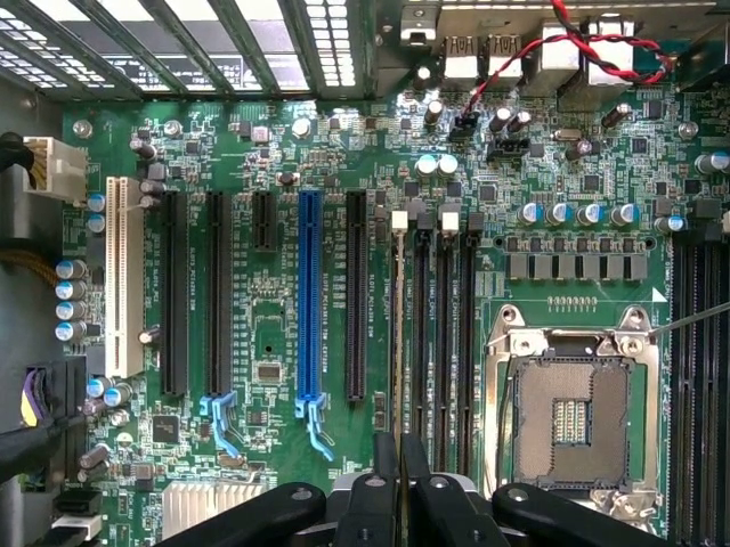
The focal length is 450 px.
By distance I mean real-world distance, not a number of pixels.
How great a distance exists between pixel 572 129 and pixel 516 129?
0.087 feet

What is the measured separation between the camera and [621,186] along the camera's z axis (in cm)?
19.8

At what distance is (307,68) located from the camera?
6.80 inches

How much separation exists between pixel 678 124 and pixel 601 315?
3.59 inches

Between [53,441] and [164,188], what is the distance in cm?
11.0

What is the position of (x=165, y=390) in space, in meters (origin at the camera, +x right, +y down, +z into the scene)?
(-0.087, 0.049, 0.197)

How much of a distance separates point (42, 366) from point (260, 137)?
0.13m

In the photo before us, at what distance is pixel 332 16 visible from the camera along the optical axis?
5.37 inches

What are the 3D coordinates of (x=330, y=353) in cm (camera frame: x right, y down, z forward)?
(-1.5, 3.4, 20.2)

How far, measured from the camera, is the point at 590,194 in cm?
19.8

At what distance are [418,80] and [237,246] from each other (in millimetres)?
108

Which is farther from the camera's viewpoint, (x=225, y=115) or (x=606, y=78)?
(x=225, y=115)

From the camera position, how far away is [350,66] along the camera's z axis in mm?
171

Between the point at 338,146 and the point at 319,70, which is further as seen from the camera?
the point at 338,146

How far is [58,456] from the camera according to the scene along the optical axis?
0.617 feet

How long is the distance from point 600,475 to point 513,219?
0.395ft

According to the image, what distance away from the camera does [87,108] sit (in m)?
0.20

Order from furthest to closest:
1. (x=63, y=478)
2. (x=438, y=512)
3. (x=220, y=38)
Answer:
(x=63, y=478) → (x=220, y=38) → (x=438, y=512)

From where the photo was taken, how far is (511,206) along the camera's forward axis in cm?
20.0

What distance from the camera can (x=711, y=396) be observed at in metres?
0.20

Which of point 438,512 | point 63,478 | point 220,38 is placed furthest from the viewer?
point 63,478

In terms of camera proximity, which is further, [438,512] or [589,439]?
[589,439]

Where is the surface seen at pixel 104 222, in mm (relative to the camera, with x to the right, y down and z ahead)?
(-114, -25, 196)
